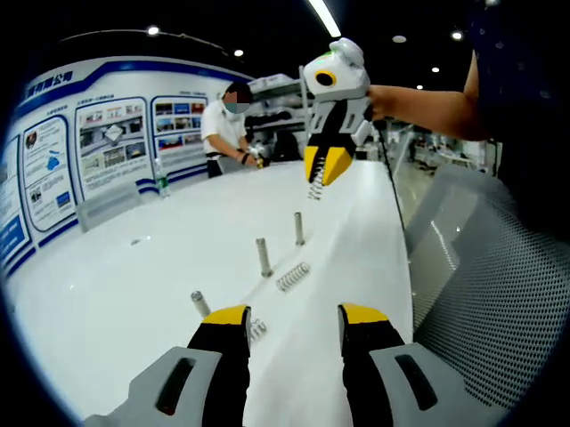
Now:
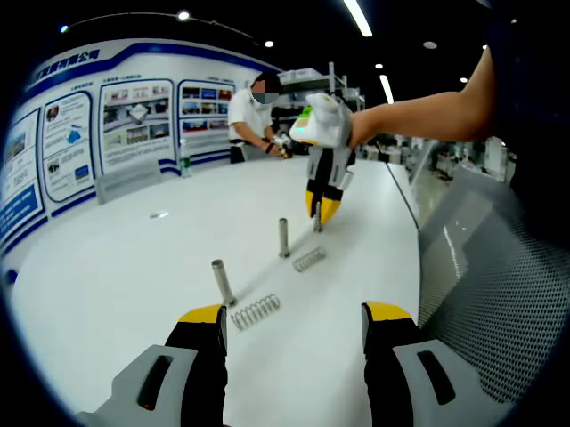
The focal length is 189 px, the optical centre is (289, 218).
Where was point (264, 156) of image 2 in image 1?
[240, 167]
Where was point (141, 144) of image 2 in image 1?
[118, 166]
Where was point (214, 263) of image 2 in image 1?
[193, 296]
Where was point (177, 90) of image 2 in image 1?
[150, 107]
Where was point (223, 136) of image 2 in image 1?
[199, 150]
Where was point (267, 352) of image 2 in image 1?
[260, 379]
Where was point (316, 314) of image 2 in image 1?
[306, 334]
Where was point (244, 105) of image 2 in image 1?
[217, 117]
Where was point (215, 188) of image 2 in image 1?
[194, 206]
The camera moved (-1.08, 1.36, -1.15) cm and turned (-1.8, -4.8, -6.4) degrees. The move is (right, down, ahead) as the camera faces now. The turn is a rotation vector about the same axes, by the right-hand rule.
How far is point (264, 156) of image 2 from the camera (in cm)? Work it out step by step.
Match in image 1: (240, 167)
Lens distortion: small
Without the rotation = (240, 167) rotated by (1.8, 4.8, 6.4) degrees = (262, 157)
Disparity in x = 262 - 264 = -2 px, too small to triangulate
Depth by eye ~ 163.3 cm
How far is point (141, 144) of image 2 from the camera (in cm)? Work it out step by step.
Match in image 1: (118, 166)
Lens distortion: too large to triangulate
Depth by eye ~ 148.9 cm
